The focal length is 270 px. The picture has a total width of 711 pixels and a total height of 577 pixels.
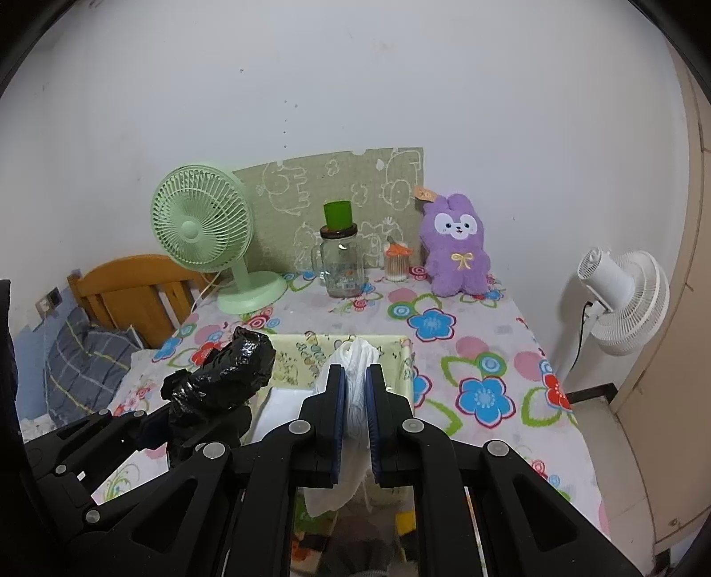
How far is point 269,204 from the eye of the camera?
0.61 metres

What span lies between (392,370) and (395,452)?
237 mm

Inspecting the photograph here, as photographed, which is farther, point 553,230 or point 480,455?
point 553,230

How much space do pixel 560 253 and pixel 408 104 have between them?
0.54 metres

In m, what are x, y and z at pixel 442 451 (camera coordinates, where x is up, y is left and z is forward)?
(-0.039, -0.024, 0.063)

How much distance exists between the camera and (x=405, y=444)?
0.07m

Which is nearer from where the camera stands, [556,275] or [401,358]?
[401,358]

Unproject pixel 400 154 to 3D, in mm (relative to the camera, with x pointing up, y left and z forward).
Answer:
(321, -101, 520)

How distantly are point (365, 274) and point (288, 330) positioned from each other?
24.0 cm

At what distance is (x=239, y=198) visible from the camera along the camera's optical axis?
0.41m

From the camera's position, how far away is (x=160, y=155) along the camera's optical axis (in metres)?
0.53

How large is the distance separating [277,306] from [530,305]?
2.239 feet

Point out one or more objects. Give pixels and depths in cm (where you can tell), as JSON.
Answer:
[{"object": "purple plush", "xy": [458, 249], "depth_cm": 49.1}, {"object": "yellow fabric box", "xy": [400, 350], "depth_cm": 27.8}, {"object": "cotton-swab pot", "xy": [397, 262], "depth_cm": 56.6}, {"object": "floral-clothed tabletop", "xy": [479, 354], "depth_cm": 37.5}, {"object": "green fan", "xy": [208, 235], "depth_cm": 41.3}, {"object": "glass jar", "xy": [341, 262]}]

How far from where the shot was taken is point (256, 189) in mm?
588

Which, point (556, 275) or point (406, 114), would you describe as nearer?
point (406, 114)

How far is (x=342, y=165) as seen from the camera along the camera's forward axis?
1.792 ft

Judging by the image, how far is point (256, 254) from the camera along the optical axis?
0.68m

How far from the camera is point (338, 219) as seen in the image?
48.1 cm
